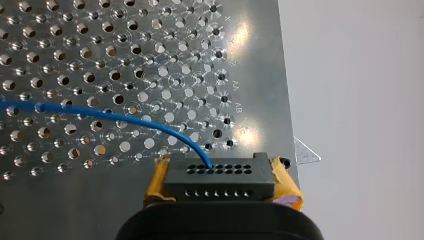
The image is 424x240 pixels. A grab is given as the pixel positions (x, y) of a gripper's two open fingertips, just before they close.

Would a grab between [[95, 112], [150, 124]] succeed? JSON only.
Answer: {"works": false, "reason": "finger_hits_object"}

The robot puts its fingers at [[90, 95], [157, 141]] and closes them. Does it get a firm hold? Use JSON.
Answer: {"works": false, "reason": "finger_hits_object"}

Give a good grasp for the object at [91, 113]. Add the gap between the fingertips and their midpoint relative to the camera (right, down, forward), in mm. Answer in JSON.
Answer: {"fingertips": [[116, 144], [131, 92]], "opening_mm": 27, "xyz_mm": [-45, -5, 151]}

